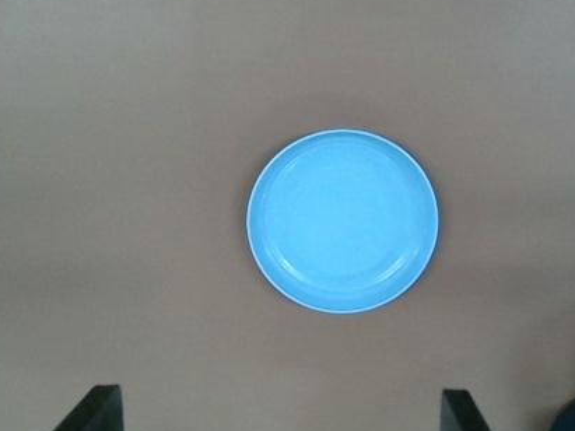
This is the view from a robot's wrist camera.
Q: In the camera on the hand, the blue plate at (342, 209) is how much up or down from the gripper center line? Answer in meters.
A: Move 0.007 metres up.
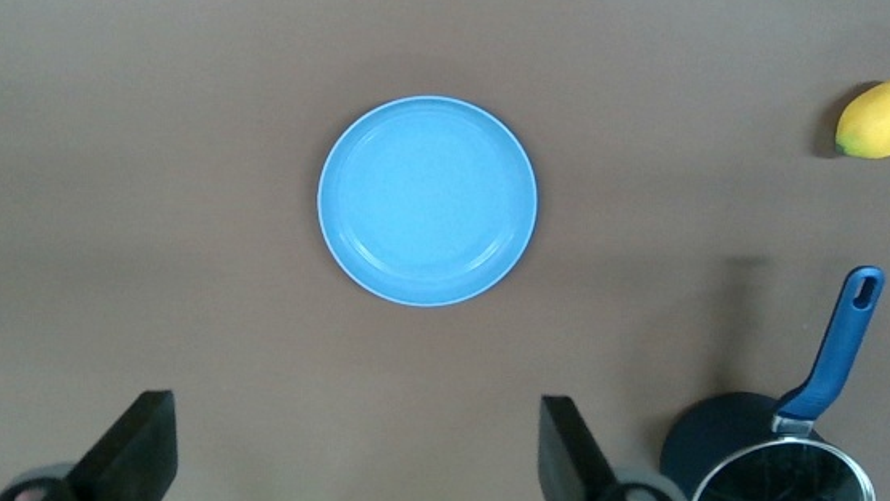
Q: In the camera on the hand, the blue plate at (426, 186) is how much up or down from the gripper center line? Answer in meters.
A: Move 0.010 metres up.
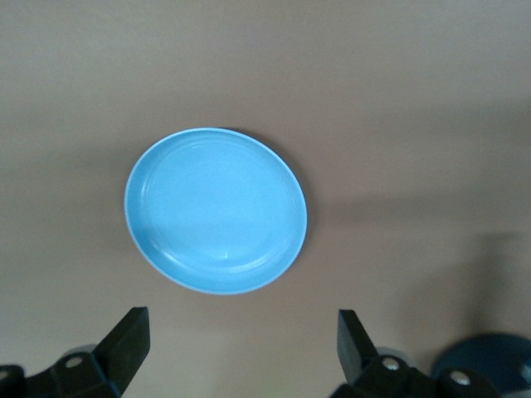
Q: In the camera on the hand, the blue plate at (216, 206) is how much up or down from the gripper center line? Answer in meters.
A: Move 0.029 metres up.
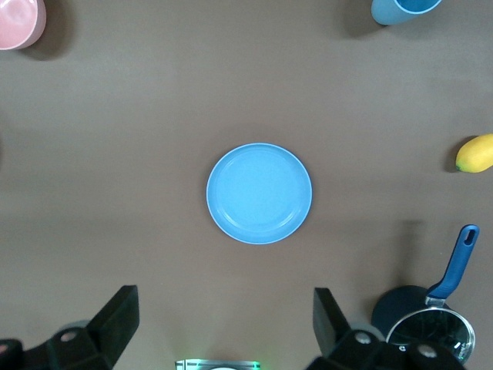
Q: In the camera on the hand, the blue plate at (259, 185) is how much up or down from the gripper center line? Answer in meters.
A: Move 0.013 metres up.
